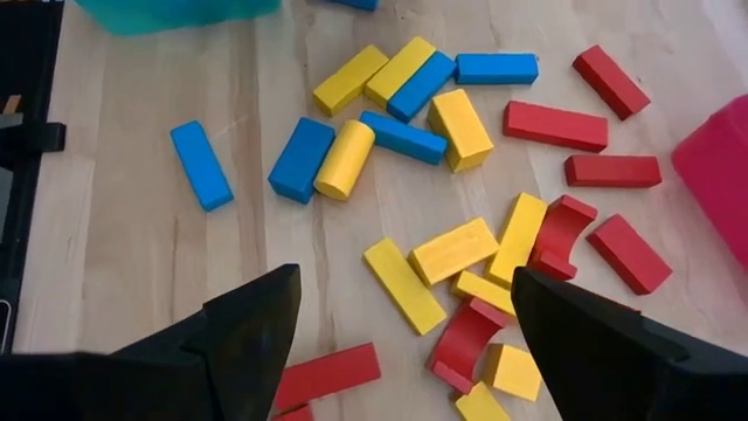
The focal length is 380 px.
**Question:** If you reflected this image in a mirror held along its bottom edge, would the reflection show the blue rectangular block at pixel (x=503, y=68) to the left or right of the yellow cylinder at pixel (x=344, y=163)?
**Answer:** Right.

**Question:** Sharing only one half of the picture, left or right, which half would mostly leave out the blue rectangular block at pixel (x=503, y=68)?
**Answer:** Left.

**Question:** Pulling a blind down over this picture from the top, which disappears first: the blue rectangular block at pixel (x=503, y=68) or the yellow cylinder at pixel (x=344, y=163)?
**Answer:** The blue rectangular block.

